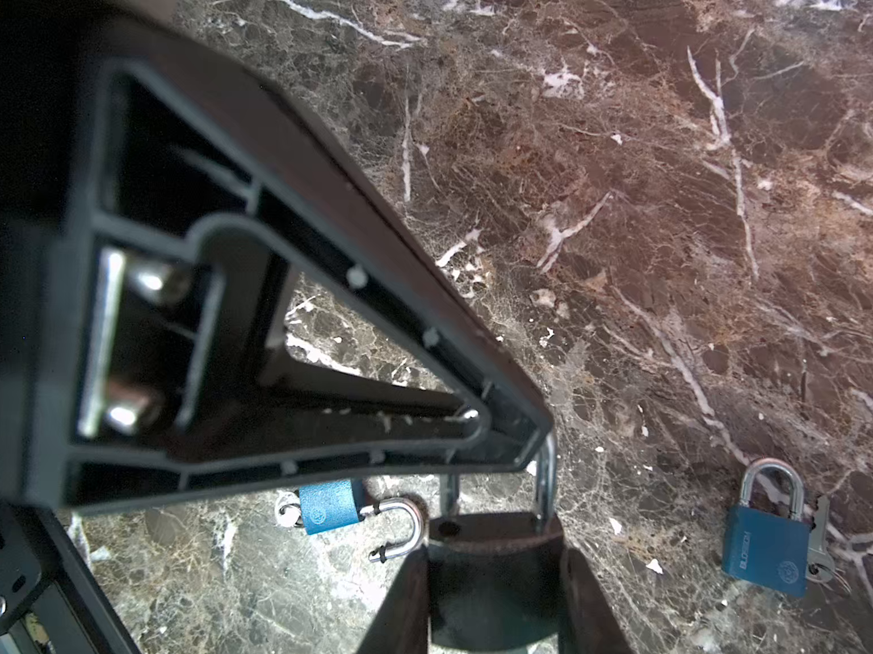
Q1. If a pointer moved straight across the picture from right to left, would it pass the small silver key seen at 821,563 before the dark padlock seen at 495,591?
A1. yes

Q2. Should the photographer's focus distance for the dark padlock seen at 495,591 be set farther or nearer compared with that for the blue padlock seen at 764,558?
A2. nearer

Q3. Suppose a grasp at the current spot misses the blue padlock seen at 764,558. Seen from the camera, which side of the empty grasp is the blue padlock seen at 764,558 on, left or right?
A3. right

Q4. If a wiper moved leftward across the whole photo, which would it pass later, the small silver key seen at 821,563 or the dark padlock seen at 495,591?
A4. the dark padlock

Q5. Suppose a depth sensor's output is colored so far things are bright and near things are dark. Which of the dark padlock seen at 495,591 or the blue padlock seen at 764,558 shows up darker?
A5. the dark padlock

